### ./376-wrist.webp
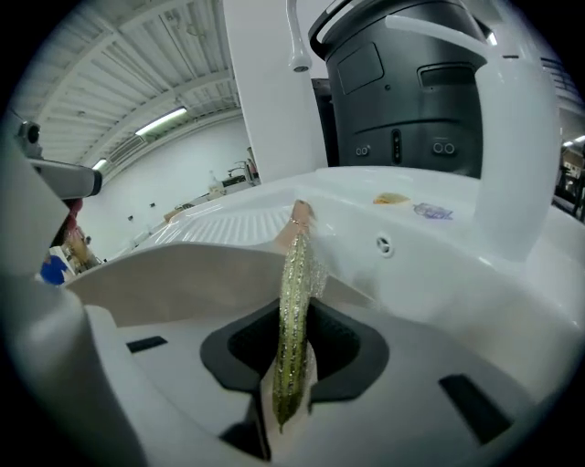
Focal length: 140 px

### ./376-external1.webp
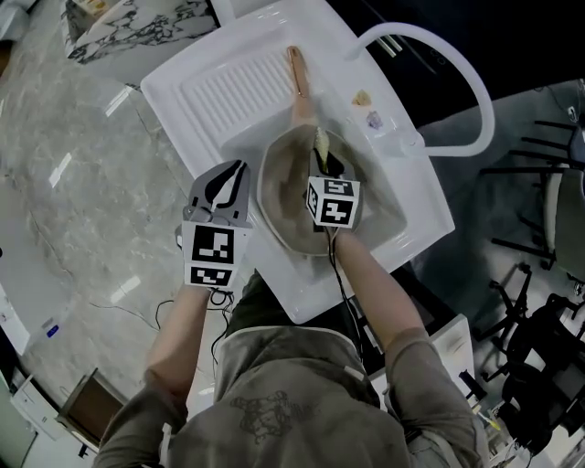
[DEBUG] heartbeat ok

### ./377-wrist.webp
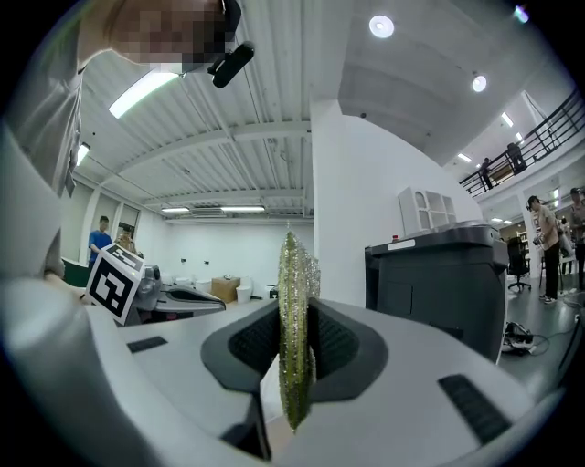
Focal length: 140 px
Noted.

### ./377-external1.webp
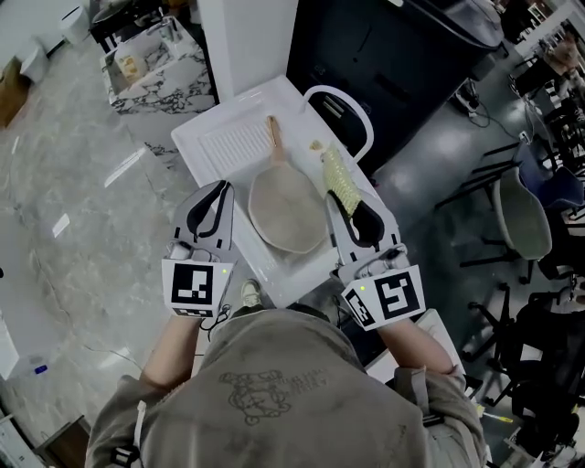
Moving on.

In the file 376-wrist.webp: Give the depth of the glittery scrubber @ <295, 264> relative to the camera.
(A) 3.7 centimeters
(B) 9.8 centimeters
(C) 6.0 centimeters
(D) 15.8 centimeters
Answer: (B)
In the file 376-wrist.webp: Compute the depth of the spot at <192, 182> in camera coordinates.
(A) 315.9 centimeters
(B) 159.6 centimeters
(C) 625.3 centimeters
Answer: (A)
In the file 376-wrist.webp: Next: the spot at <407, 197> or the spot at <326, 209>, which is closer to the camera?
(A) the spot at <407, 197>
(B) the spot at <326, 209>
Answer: (A)
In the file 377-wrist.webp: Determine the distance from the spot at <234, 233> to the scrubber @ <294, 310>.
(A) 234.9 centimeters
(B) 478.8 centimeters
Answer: (B)
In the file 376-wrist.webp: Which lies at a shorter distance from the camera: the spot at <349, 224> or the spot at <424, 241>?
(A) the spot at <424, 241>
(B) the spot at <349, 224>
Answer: (A)
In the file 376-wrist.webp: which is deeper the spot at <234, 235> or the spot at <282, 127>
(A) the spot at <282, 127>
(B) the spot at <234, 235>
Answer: (A)
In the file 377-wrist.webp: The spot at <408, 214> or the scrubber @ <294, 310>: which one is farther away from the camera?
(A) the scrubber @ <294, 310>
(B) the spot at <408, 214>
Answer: (B)
